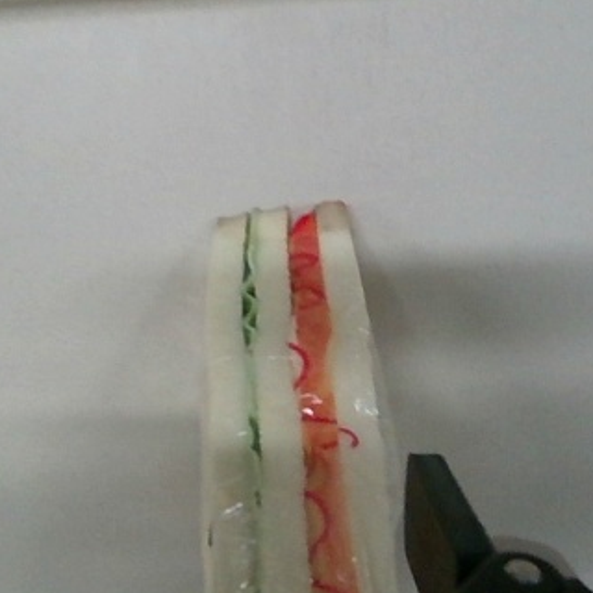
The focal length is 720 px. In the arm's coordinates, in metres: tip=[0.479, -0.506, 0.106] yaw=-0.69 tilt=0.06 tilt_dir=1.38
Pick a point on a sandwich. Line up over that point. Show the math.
Sandwich: pixel (286, 428)
Spot straight below the gripper: (215, 394)
Gap right in the image ≈ 0.021 m
Gap up in the image ≈ -0.006 m
Image right, in the arm's axes = (cos(yaw), sin(yaw)) = (cos(-0.69), sin(-0.69)) = (0.771, -0.637)
Image up, in the arm's axes = (-sin(yaw), cos(yaw)) = (0.637, 0.771)
Move = gap right × image right + gap up × image up = 0.021 × (0.771, -0.637) + (-0.006) × (0.637, 0.771) = (0.012, -0.018) m
Target = tip + move = (0.479, -0.506) + (0.012, -0.018) = (0.491, -0.524) m
Distance to move = √(0.012² + (-0.018)²) = 0.022 m
Lined up already (within 0.02 m)? 0.022 ≥ 0.02, so no
